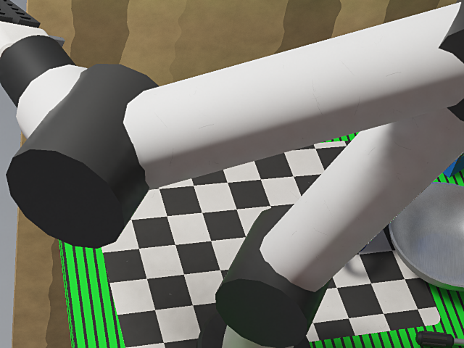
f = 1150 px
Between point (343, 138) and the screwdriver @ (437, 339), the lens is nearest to the screwdriver @ (437, 339).
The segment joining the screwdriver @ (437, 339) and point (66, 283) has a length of 0.4 m.
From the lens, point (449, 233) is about 1.4 m away.
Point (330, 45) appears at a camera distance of 0.8 m.
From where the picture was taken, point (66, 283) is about 1.3 m away.
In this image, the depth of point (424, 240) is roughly 1.4 m.
